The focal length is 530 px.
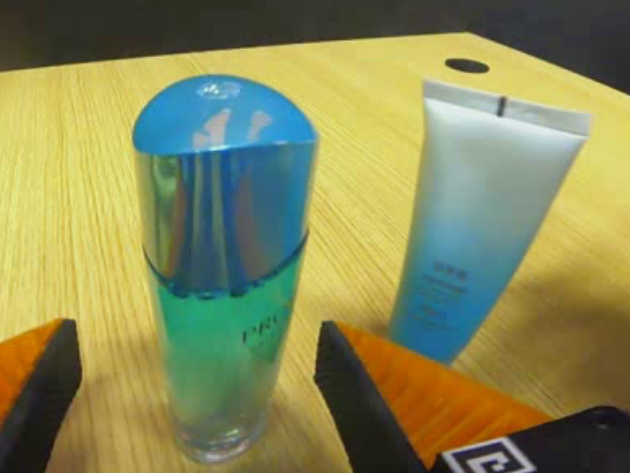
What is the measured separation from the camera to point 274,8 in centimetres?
54.9

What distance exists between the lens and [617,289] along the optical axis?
0.283 metres

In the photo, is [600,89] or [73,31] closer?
[73,31]

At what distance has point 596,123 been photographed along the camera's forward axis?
0.484m

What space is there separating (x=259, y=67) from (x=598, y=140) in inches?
14.50

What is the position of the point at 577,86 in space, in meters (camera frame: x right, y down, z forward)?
(0.339, -0.183, 0.570)

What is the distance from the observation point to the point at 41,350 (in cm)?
12.0

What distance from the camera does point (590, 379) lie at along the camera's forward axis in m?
0.230

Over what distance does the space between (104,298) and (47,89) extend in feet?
1.042

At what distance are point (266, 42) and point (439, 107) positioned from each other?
0.481 meters

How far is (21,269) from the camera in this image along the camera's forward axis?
25.0cm

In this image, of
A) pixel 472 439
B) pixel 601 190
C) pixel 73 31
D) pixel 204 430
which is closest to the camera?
pixel 472 439

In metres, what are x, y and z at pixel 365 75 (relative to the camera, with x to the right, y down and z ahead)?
(0.058, -0.190, 0.525)

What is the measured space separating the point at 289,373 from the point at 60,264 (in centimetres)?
13.8

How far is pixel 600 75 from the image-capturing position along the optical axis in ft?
2.829

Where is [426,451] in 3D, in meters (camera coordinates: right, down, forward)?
(0.024, 0.050, 0.095)

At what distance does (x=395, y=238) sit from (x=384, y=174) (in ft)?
0.252

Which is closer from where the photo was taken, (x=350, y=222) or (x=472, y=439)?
(x=472, y=439)

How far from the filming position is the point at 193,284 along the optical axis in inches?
4.49

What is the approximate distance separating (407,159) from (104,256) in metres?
0.229

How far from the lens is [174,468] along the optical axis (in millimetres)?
179

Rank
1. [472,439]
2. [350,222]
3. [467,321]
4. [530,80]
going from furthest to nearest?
[530,80] > [350,222] > [467,321] > [472,439]
